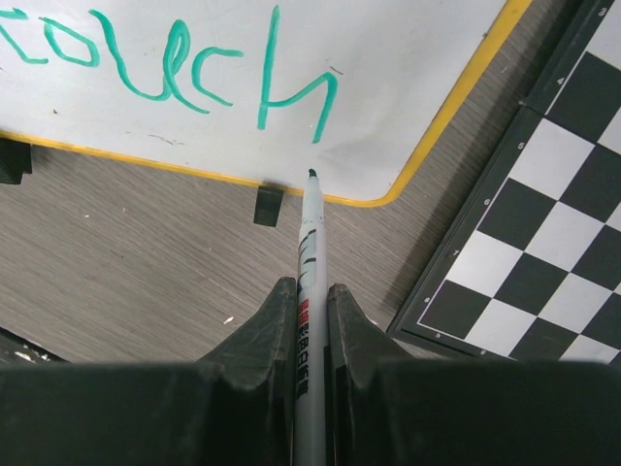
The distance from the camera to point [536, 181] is 0.24 m.
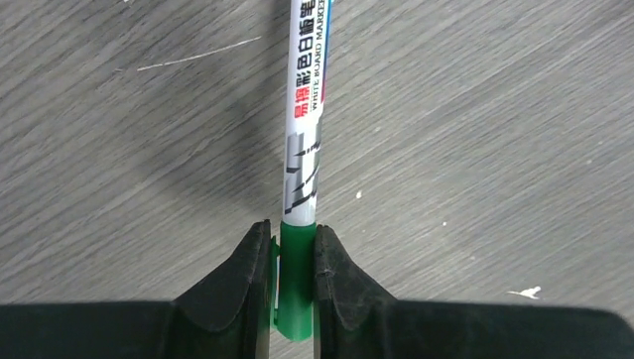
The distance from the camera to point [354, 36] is 0.13 m.
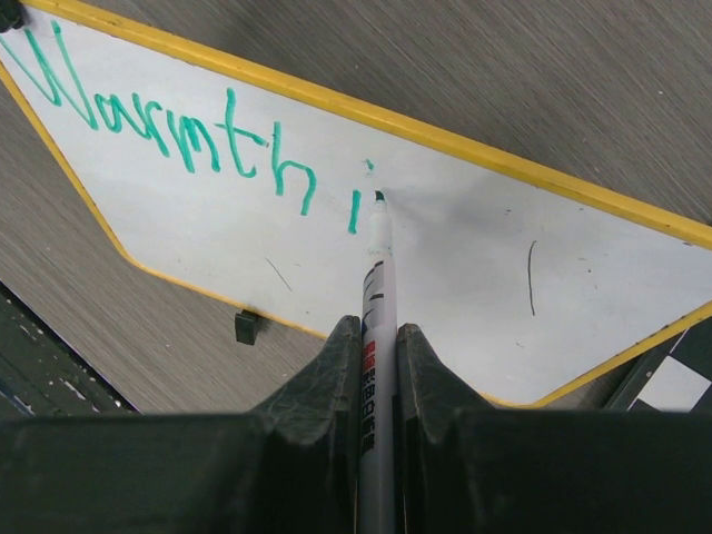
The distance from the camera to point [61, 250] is 0.38 m.
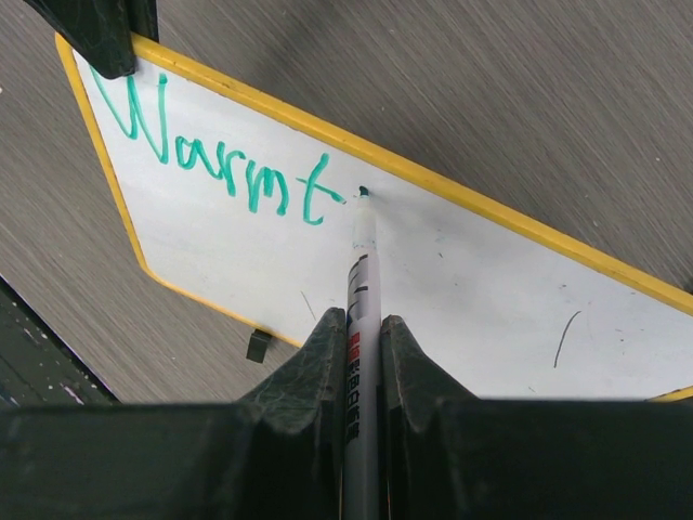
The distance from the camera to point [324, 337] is 0.12 m.
